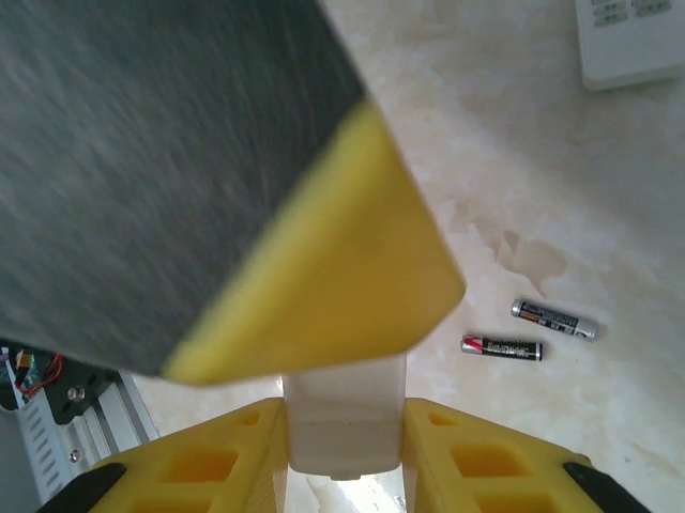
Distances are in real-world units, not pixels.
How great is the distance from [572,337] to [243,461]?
212 millimetres

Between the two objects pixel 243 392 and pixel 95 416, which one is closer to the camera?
pixel 243 392

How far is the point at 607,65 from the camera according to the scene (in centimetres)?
24.1

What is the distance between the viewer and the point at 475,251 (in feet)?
0.848

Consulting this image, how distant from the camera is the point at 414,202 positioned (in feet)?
0.144

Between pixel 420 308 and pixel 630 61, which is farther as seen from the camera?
pixel 630 61

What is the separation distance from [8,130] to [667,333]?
262 millimetres

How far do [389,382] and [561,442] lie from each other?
179mm

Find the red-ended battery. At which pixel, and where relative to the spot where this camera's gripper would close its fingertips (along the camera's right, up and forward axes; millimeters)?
(502, 346), offset (87, -12, 137)

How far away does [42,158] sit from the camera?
37 mm

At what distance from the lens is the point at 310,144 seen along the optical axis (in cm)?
3.6

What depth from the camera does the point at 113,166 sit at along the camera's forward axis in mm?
37

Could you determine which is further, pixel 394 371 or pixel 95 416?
pixel 95 416

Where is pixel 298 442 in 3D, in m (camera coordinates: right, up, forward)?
(-0.010, -0.039, 0.089)

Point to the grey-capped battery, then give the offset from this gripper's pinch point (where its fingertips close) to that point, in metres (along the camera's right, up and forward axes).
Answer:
(553, 319), offset (0.112, 0.004, 0.130)

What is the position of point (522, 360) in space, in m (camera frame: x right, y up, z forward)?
(0.100, -0.055, 0.232)

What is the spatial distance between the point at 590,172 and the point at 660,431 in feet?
0.461

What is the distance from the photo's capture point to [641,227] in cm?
22.5

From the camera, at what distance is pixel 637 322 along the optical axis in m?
0.215
